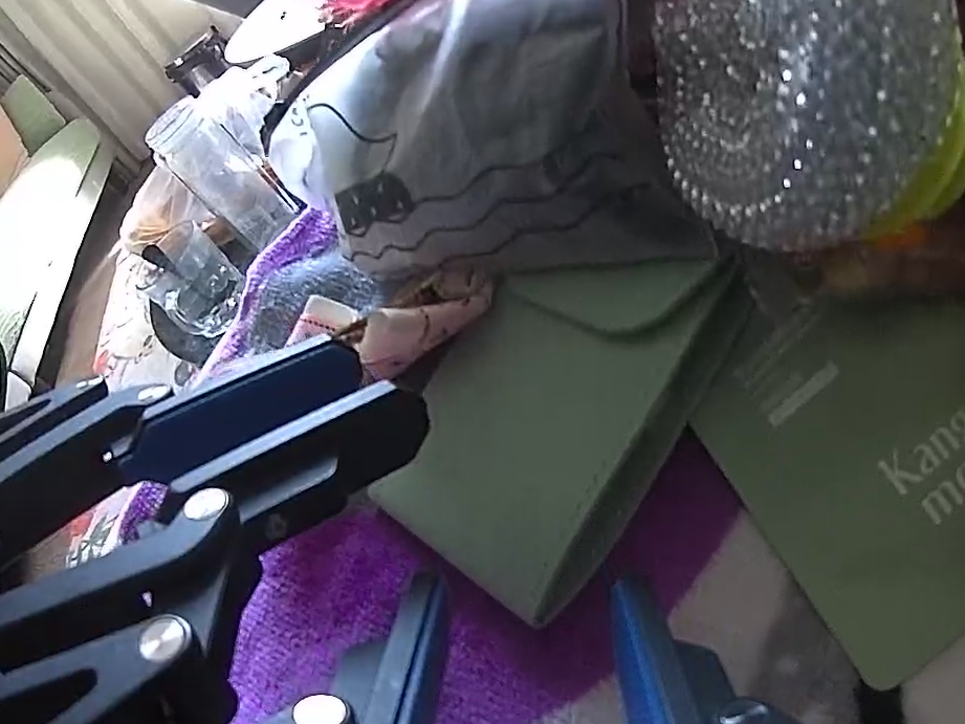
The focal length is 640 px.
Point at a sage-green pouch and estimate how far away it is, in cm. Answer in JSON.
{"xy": [563, 403], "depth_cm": 12.5}
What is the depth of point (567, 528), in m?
0.114
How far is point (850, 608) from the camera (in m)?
0.096
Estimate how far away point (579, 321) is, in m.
0.129
